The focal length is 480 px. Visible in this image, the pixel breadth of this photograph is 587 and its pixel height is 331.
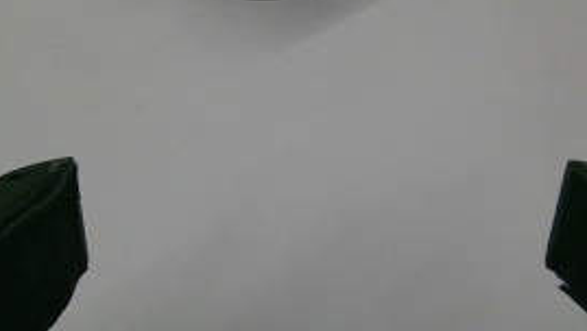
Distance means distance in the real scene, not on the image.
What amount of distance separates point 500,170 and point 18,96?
246 mm

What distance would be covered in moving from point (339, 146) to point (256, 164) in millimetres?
40

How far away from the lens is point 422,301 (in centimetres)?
17.0

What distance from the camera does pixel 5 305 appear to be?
2.65 inches

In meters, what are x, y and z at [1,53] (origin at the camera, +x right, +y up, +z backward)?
(-0.174, 0.067, -0.277)

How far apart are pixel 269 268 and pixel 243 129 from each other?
0.08 metres

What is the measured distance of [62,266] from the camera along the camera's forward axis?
3.23 inches

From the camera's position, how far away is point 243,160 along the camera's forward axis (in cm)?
21.7

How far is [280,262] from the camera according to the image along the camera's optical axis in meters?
0.18

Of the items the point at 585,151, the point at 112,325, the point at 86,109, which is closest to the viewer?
the point at 112,325

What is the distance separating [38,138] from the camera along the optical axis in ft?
0.75

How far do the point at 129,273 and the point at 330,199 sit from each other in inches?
3.38

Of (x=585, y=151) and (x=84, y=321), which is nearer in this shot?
(x=84, y=321)

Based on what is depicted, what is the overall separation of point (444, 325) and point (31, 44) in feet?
0.90

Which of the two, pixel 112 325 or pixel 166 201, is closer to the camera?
pixel 112 325

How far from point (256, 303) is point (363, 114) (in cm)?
11.1

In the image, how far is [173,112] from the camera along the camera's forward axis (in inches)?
9.44

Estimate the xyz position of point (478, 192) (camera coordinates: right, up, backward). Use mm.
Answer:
(79, -12, -203)

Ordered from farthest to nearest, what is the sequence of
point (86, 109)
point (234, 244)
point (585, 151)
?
1. point (86, 109)
2. point (585, 151)
3. point (234, 244)

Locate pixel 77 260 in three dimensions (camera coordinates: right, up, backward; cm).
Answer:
(-4.1, -1.8, -8.7)

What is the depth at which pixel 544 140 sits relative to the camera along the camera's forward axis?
223 mm

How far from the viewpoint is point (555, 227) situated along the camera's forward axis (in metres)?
0.09

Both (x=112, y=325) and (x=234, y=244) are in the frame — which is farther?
(x=234, y=244)
